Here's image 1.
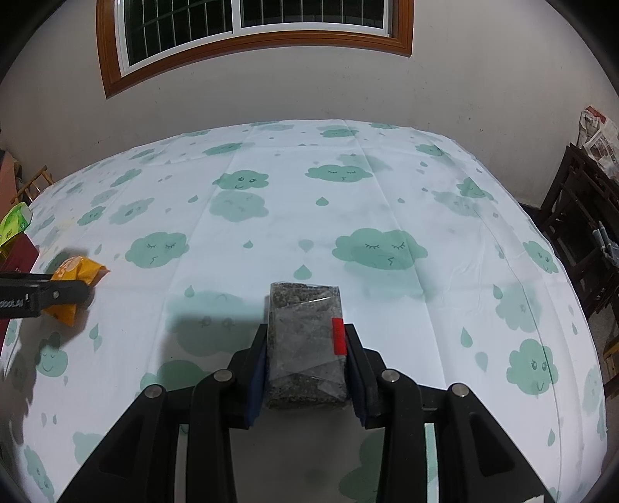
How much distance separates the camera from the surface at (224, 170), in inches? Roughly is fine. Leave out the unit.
10
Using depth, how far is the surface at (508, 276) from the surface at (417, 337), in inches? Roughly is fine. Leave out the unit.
5
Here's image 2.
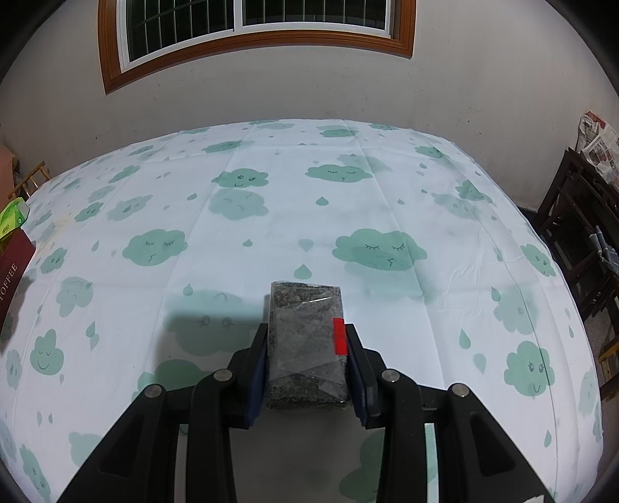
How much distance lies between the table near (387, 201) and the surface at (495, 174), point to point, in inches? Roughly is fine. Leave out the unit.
58
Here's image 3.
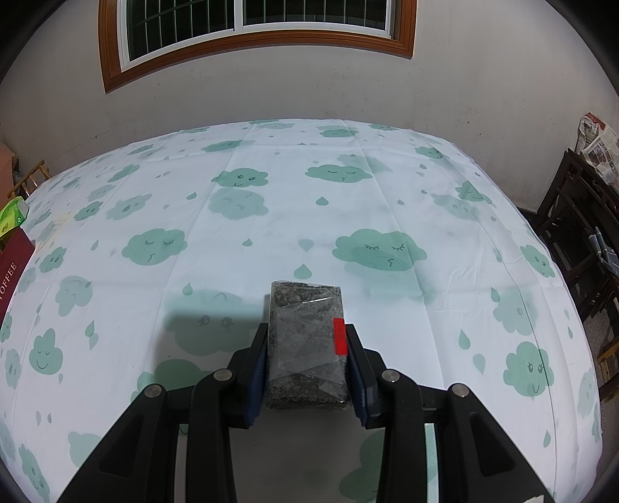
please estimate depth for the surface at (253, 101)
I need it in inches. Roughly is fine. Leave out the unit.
34
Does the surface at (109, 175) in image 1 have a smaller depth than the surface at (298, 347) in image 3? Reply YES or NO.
NO.
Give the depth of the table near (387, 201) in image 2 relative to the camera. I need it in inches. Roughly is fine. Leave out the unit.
8
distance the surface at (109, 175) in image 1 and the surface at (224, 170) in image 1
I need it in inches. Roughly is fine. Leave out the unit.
12
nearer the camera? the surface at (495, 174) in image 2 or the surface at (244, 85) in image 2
surface at (244, 85) in image 2
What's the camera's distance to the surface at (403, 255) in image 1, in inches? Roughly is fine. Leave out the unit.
7
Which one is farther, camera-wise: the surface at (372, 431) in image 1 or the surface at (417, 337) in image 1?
surface at (417, 337) in image 1
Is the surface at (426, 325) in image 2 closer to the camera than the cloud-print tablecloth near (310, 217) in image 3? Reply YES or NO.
YES.
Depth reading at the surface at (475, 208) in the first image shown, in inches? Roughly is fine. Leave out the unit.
8
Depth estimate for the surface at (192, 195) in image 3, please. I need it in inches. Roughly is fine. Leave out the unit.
9
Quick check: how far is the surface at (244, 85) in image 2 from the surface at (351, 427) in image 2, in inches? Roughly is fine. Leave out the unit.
46
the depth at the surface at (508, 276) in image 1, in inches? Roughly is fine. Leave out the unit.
6
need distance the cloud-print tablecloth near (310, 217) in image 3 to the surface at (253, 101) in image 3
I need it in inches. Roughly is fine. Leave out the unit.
39
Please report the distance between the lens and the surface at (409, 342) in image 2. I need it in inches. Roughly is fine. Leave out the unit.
5
